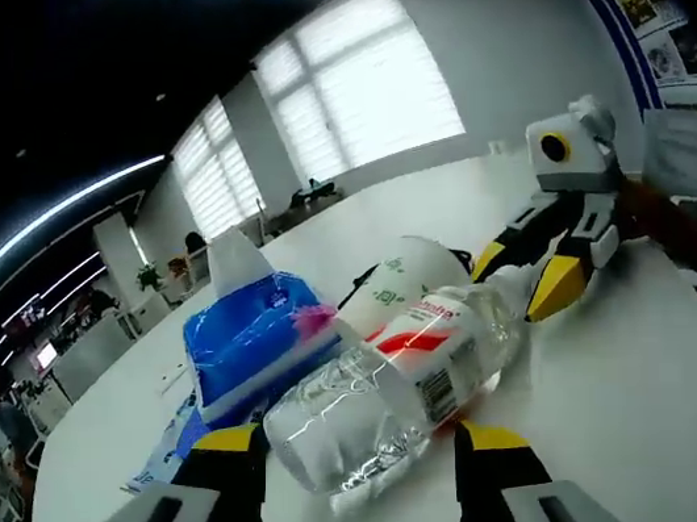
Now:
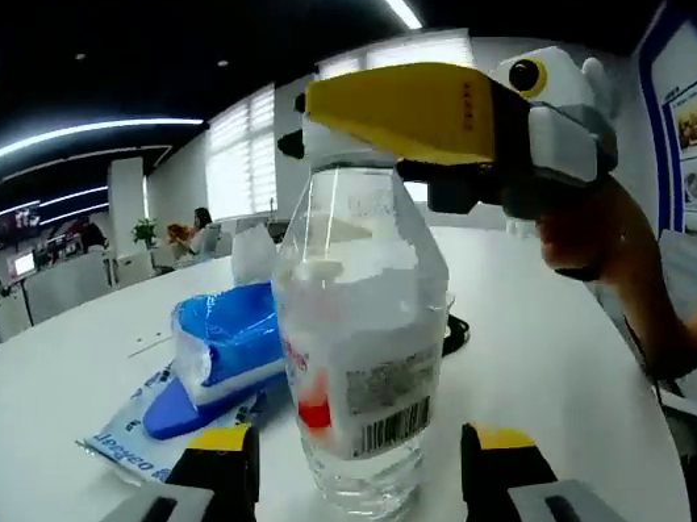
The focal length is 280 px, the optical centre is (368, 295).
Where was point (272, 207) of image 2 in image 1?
[261, 206]
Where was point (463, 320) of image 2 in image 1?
[463, 250]
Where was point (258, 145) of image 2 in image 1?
[226, 155]
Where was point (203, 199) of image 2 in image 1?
[192, 225]
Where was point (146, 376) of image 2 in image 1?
[177, 406]
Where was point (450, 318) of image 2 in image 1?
[451, 252]
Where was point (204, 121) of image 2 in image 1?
[166, 155]
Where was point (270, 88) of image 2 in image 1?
[216, 100]
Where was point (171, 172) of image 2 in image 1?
[153, 213]
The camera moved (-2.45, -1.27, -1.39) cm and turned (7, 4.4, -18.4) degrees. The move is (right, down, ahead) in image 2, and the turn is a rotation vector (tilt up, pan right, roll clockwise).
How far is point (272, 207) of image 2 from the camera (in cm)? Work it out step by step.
Match in image 1: (261, 206)
Lens distortion: too large to triangulate
Depth by eye ≈ 335.2 cm
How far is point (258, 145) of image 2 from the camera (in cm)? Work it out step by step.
Match in image 1: (226, 155)
Lens distortion: too large to triangulate
Depth by eye ≈ 321.5 cm
